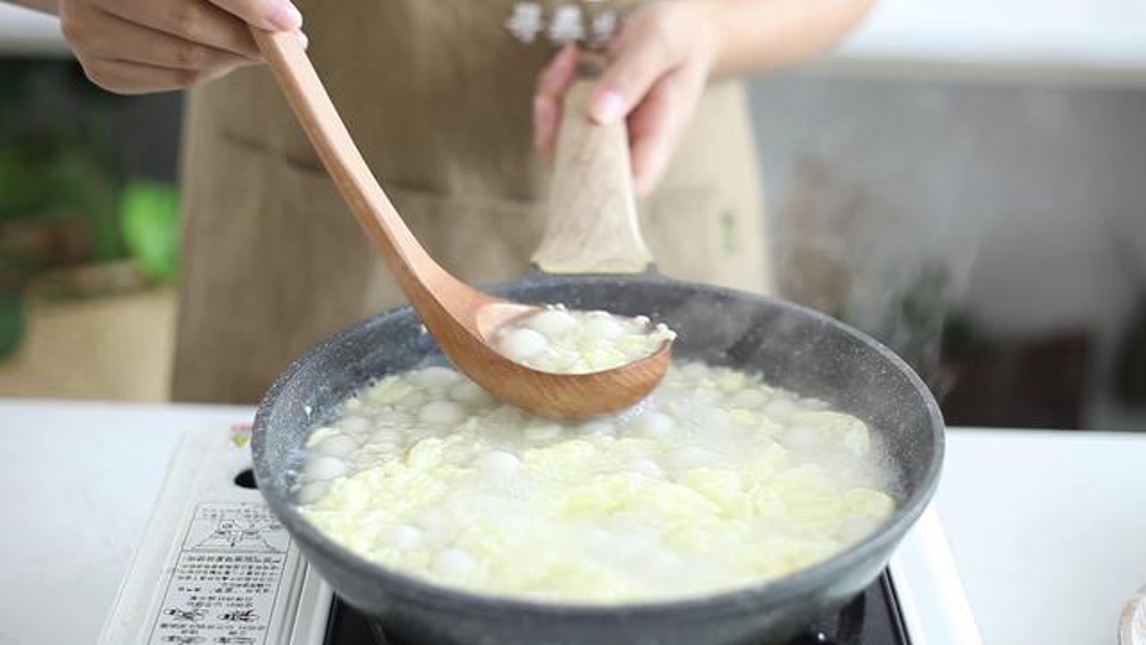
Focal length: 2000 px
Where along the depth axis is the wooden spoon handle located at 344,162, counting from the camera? roughly 889mm
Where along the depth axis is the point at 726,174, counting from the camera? roughly 1273mm
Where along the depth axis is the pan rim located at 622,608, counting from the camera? roughly 711mm
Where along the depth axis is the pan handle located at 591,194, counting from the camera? roughly 1006mm
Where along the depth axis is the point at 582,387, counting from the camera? roughly 874mm
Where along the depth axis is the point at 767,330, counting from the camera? roughly 937mm
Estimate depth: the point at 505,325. roughly 914mm
